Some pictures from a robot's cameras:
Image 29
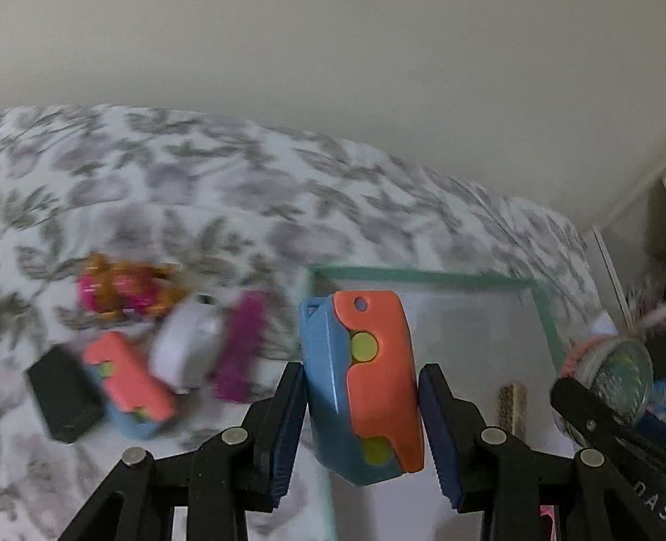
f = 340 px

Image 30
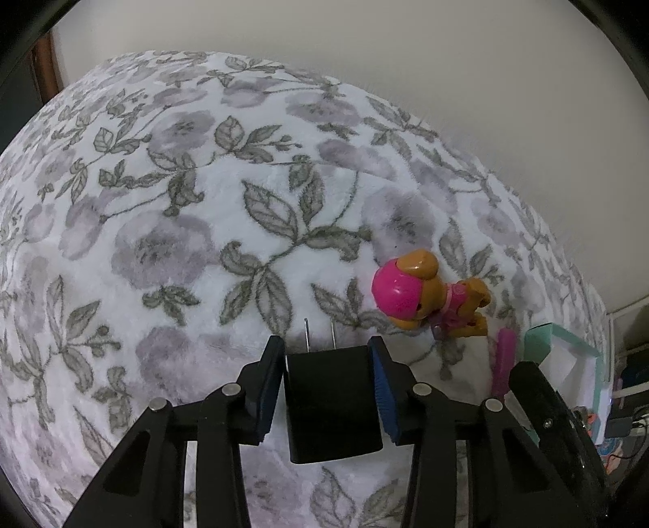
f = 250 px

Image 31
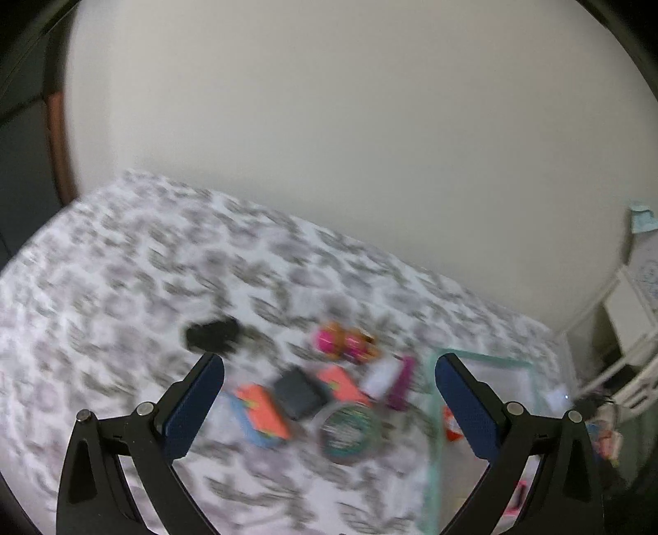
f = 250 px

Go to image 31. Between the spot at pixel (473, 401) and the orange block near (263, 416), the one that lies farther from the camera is the orange block near (263, 416).
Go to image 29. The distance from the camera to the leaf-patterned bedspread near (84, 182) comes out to 262 millimetres.
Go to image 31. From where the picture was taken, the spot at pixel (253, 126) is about 417 millimetres away.
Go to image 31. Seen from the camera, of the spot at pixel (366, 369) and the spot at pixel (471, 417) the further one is the spot at pixel (366, 369).
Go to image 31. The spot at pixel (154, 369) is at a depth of 240 millimetres.
